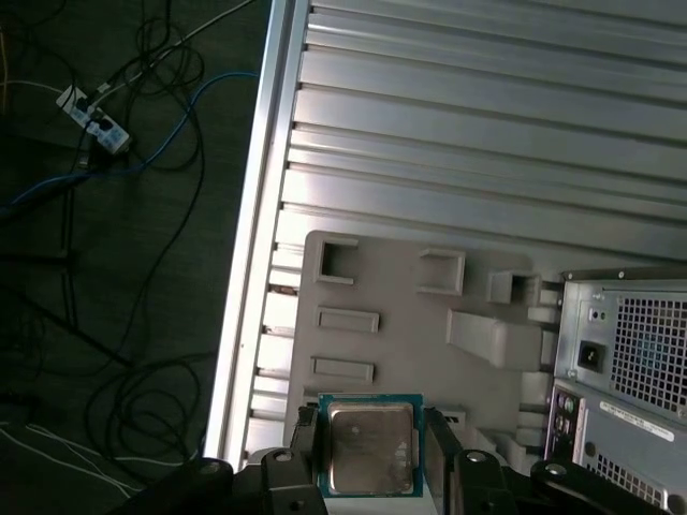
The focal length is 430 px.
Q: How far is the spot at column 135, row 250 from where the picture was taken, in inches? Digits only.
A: 48.4
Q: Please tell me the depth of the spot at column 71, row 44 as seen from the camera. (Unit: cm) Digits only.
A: 124.6
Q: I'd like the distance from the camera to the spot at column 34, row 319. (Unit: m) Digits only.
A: 1.214
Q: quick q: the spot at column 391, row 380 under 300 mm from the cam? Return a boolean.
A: False
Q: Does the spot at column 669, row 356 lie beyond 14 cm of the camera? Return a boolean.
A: True
